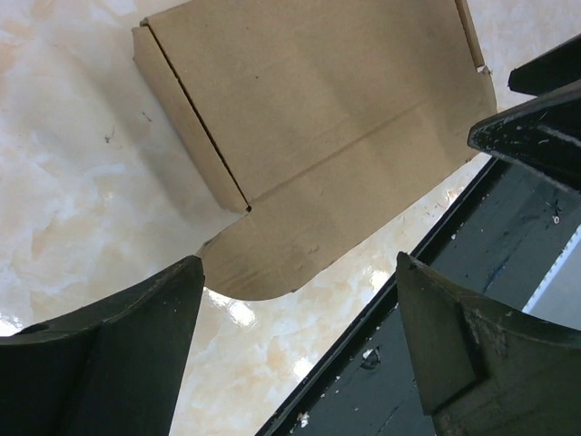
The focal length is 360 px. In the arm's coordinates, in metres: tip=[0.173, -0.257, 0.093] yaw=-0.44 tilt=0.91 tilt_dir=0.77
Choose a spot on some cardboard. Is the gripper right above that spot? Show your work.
Cardboard: pixel (320, 113)
Going straight down, the gripper lands at: (273, 255)
Gap right in the picture ≈ 0.024 m
Gap up in the picture ≈ 0.071 m
Picture right, in the arm's axes = (cos(yaw), sin(yaw)) = (cos(-0.44), sin(-0.44)) = (0.905, -0.426)
Picture up, in the arm's axes = (-sin(yaw), cos(yaw)) = (0.426, 0.905)
Move = gap right × picture right + gap up × picture up = 0.024 × (0.905, -0.426) + 0.071 × (0.426, 0.905) = (0.052, 0.054) m
Target = tip + move = (0.173, -0.257) + (0.052, 0.054) = (0.225, -0.203) m
Length of the move = √(0.052² + 0.054²) = 0.075 m
Lined up (within 0.02 m)? 0.075 ≥ 0.02, so no
